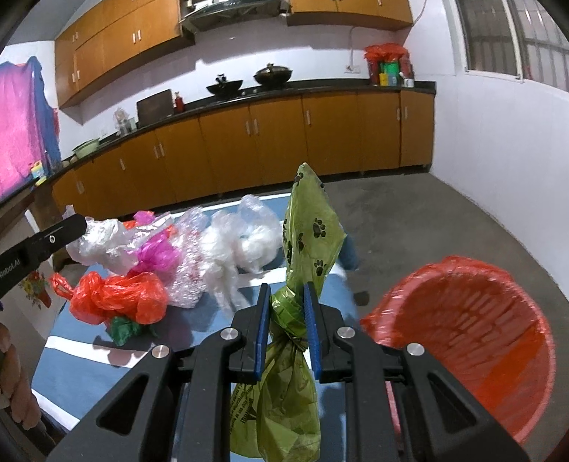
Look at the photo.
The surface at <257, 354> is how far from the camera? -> 68 millimeters
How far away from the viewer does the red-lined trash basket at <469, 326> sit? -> 264 millimeters
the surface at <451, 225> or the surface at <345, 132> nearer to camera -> The surface at <451, 225>
